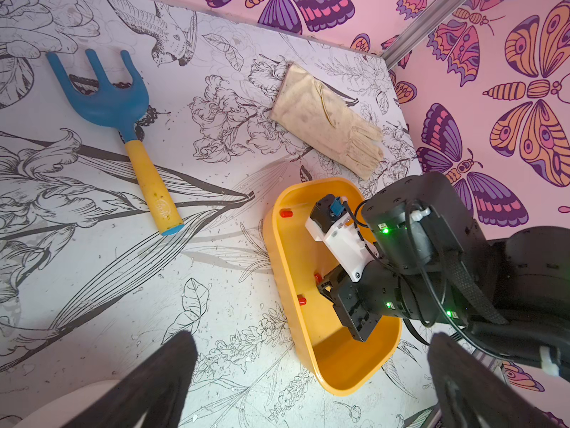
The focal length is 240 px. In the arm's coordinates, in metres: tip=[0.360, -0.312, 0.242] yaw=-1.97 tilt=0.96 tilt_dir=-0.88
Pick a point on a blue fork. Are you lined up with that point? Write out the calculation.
Blue fork: pixel (105, 100)
Spot straight below the gripper: (203, 317)
Offset right in the image: about -0.132 m
Offset up in the image: about 0.205 m
Image right, in the arm's axes = (cos(yaw), sin(yaw)) = (cos(-1.97), sin(-1.97)) = (-0.389, -0.921)
Image up, in the arm's axes = (-sin(yaw), cos(yaw)) = (0.921, -0.389)
Move = offset right * image right + offset up * image up = -0.132 * (-0.389, -0.921) + 0.205 * (0.921, -0.389) = (0.240, 0.042) m
Target = tip + move = (0.360, -0.312) + (0.240, 0.042) = (0.600, -0.270) m
Distance to move = sqrt(0.240^2 + 0.042^2) = 0.244 m
Lined up (within 0.02 m)? 0.244 >= 0.02, so no
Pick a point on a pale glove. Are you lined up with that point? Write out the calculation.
Pale glove: pixel (327, 119)
Spot straight below the gripper: (203, 317)
Offset right in the image: about 0.171 m
Offset up in the image: about 0.325 m
Image right, in the arm's axes = (cos(yaw), sin(yaw)) = (cos(-1.97), sin(-1.97)) = (-0.389, -0.921)
Image up, in the arm's axes = (-sin(yaw), cos(yaw)) = (0.921, -0.389)
Move = offset right * image right + offset up * image up = 0.171 * (-0.389, -0.921) + 0.325 * (0.921, -0.389) = (0.233, -0.284) m
Target = tip + move = (0.360, -0.312) + (0.233, -0.284) = (0.593, -0.596) m
Distance to move = sqrt(0.233^2 + (-0.284)^2) = 0.367 m
Lined up (within 0.02 m)? 0.367 >= 0.02, so no
